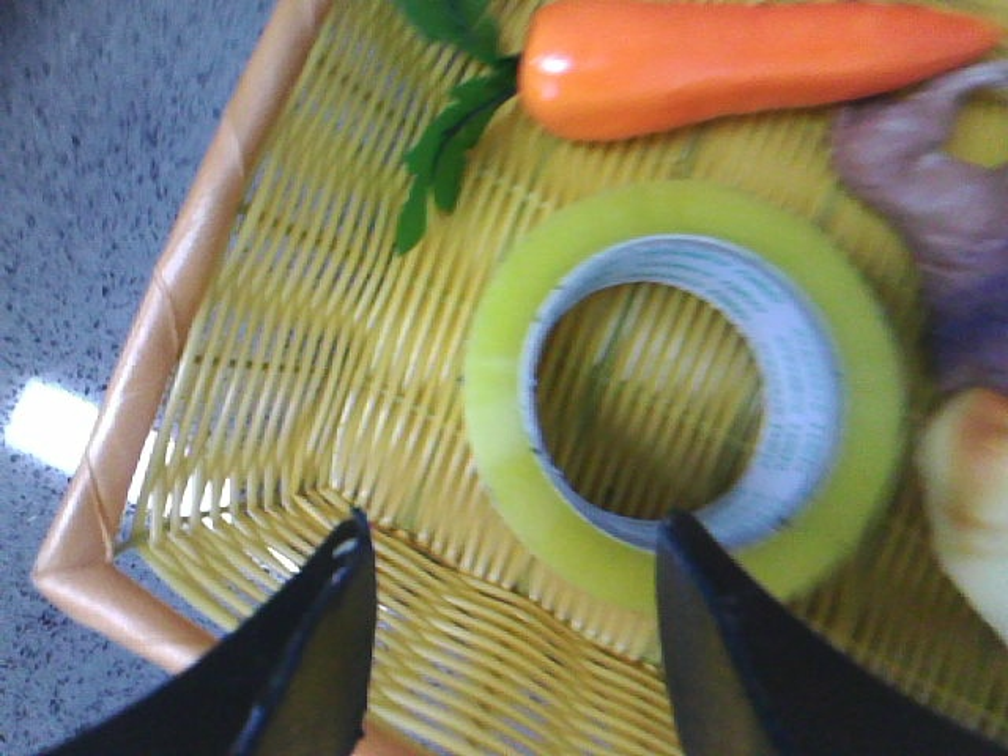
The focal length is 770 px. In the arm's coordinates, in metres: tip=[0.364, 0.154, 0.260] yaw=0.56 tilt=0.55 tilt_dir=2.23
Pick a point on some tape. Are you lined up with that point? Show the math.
Tape: pixel (813, 487)
Spot straight below the gripper: (531, 544)
Gap right in the picture: about 0.071 m
Gap up in the picture: about 0.012 m
Picture right, in the arm's axes = (cos(yaw), sin(yaw)) = (cos(0.56), sin(0.56)) = (0.847, 0.531)
Picture up, in the arm's axes = (-sin(yaw), cos(yaw)) = (-0.531, 0.847)
Move = gap right * picture right + gap up * picture up = 0.071 * (0.847, 0.531) + 0.012 * (-0.531, 0.847) = (0.054, 0.048) m
New position = tip + move = (0.364, 0.154) + (0.054, 0.048) = (0.418, 0.202) m
Length of the move = sqrt(0.054^2 + 0.048^2) = 0.072 m
Lined up (within 0.02 m)? 0.072 >= 0.02, so no
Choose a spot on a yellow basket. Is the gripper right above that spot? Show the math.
Yellow basket: pixel (292, 361)
Spot straight below the gripper: (531, 544)
Gap right in the picture: about -0.070 m
Gap up in the picture: about 0.054 m
Picture right, in the arm's axes = (cos(yaw), sin(yaw)) = (cos(0.56), sin(0.56)) = (0.847, 0.531)
Picture up, in the arm's axes = (-sin(yaw), cos(yaw)) = (-0.531, 0.847)
Move = gap right * picture right + gap up * picture up = -0.070 * (0.847, 0.531) + 0.054 * (-0.531, 0.847) = (-0.088, 0.009) m
New position = tip + move = (0.364, 0.154) + (-0.088, 0.009) = (0.276, 0.163) m
Length of the move = sqrt((-0.088)^2 + 0.009^2) = 0.088 m
Lined up (within 0.02 m)? 0.088 >= 0.02, so no
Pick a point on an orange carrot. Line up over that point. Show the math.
Orange carrot: pixel (615, 70)
Spot straight below the gripper: (531, 544)
Gap right in the picture: about 0.028 m
Gap up in the picture: about 0.130 m
Picture right, in the arm's axes = (cos(yaw), sin(yaw)) = (cos(0.56), sin(0.56)) = (0.847, 0.531)
Picture up, in the arm's axes = (-sin(yaw), cos(yaw)) = (-0.531, 0.847)
Move = gap right * picture right + gap up * picture up = 0.028 * (0.847, 0.531) + 0.130 * (-0.531, 0.847) = (-0.045, 0.125) m
New position = tip + move = (0.364, 0.154) + (-0.045, 0.125) = (0.319, 0.279) m
Length of the move = sqrt((-0.045)^2 + 0.125^2) = 0.133 m
Lined up before the move (within 0.02 m)? 0.133 >= 0.02, so no
